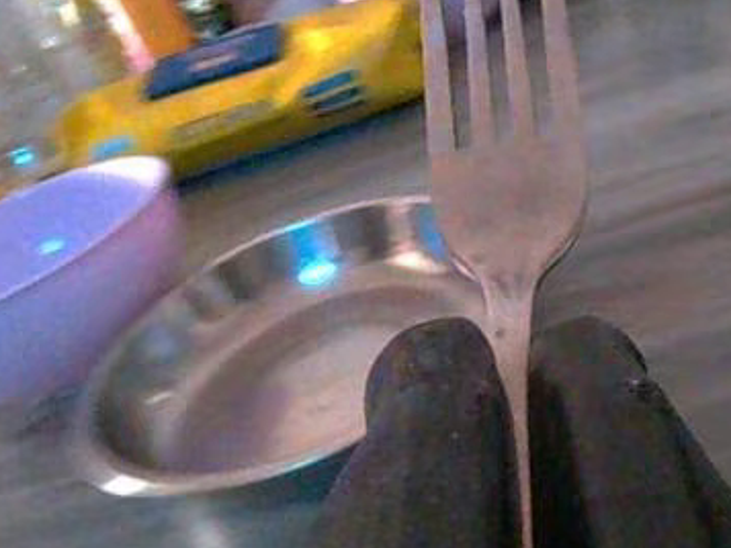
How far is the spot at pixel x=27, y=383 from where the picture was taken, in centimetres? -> 32.3 centimetres
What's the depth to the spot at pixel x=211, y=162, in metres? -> 0.525 metres
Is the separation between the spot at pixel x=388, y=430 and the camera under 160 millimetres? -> Yes
